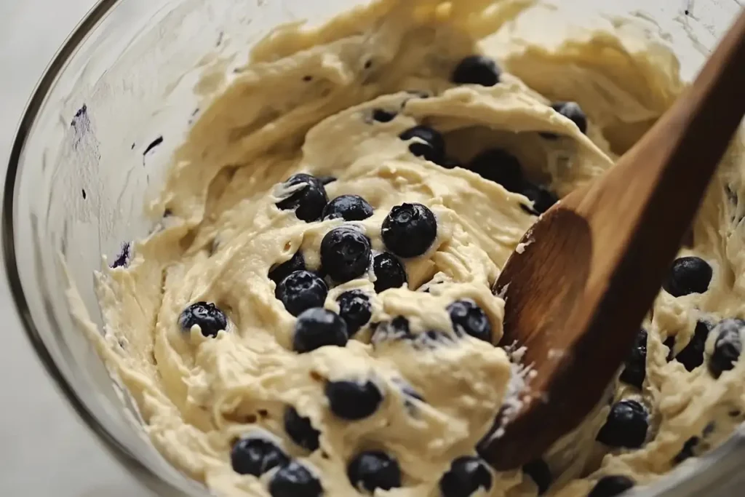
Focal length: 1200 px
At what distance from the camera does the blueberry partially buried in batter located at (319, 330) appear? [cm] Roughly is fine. 28 centimeters
